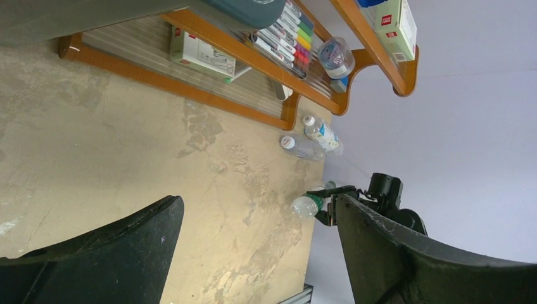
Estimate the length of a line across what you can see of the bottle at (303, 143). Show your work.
True span ≈ 5.3 cm
Edge pixels: (299, 156), (306, 137)
Span in pixels = √((306 − 299)² + (156 − 137)²) = 20 px
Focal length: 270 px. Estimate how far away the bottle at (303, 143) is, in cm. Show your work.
Distance from the camera = focal length × true span / span in pixels = 270 × 5.3 / 20 = 71.5 cm
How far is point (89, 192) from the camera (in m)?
0.372
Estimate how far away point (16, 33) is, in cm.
24.6
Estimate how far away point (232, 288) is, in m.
0.627
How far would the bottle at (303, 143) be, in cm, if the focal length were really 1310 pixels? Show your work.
Distance from the camera = focal length × true span / span in pixels = 1310 × 5.3 / 20 = 347.1 cm
